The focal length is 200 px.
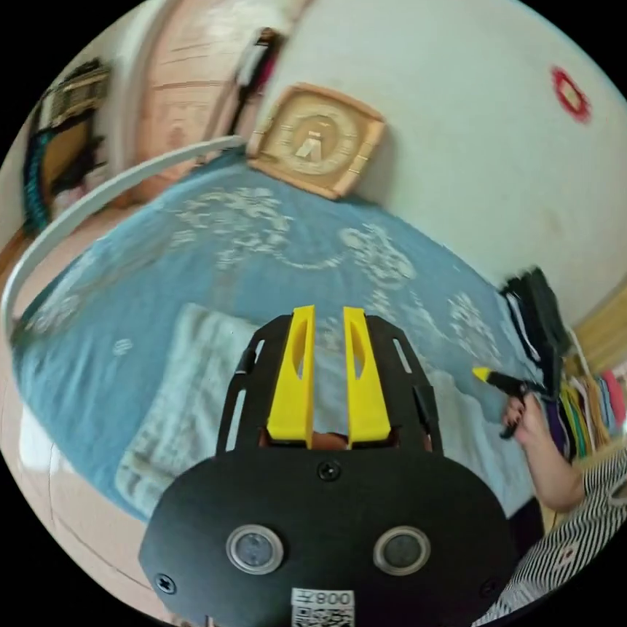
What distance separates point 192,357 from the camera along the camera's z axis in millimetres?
216

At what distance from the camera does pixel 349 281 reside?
1.441 ft

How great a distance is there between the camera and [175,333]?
10.10 inches

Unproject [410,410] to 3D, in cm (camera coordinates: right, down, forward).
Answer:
(3.5, 3.5, 6.4)

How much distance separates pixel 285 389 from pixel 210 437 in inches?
6.99

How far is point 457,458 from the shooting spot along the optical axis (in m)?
0.252

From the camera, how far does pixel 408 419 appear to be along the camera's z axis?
0.061 m

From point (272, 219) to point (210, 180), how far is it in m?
0.257

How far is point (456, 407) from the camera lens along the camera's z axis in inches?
12.12

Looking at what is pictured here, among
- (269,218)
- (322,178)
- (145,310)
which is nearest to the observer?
(145,310)

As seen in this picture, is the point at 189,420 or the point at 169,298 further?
the point at 169,298

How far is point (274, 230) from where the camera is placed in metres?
0.452

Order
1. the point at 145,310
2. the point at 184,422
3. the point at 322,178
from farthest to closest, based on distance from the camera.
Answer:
the point at 322,178, the point at 145,310, the point at 184,422

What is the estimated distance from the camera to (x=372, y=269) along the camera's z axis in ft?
1.614

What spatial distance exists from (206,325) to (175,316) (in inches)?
3.27

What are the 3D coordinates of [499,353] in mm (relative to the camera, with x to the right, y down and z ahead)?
(643, 138, 518)

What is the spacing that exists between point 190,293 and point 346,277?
313 mm

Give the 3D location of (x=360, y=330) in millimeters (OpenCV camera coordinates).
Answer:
(23, 9, 100)

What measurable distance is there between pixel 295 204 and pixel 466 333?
0.627 metres

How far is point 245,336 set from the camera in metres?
0.239

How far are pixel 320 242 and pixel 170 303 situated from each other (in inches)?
13.96

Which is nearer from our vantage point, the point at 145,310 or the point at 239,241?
the point at 145,310
